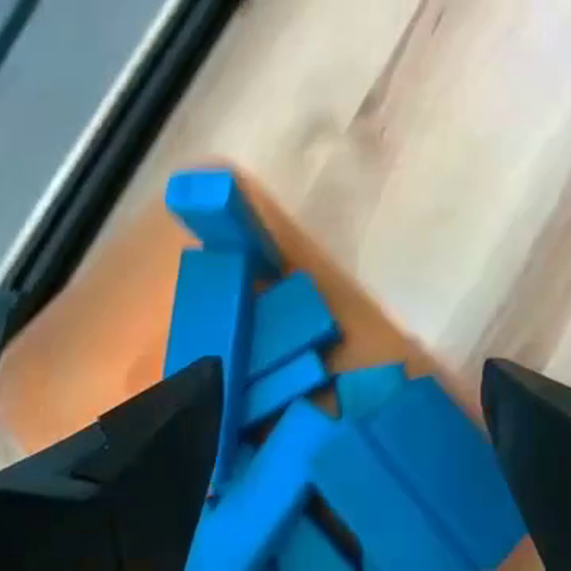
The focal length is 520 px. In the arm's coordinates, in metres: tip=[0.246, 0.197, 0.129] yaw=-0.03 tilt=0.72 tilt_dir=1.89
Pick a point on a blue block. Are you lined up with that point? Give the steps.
Blue block: at (203, 199)
Going straight down, the gripper lands at: (403, 412)
Error right in the picture ≈ -0.062 m
Error up in the picture ≈ 0.073 m
Picture right, in the arm's axes = (cos(yaw), sin(yaw)) = (cos(-0.03), sin(-0.03)) = (1.000, -0.030)
Picture up, in the arm's axes = (-sin(yaw), cos(yaw)) = (0.030, 1.000)
Move = error right × picture right + error up × picture up = -0.062 × (1.000, -0.030) + 0.073 × (0.030, 1.000) = (-0.060, 0.075) m
New position = tip + move = (0.246, 0.197) + (-0.060, 0.075) = (0.186, 0.272) m
Distance to move = √((-0.060)² + 0.075²) = 0.096 m
Lined up (within 0.02 m)? 0.096 ≥ 0.02, so no
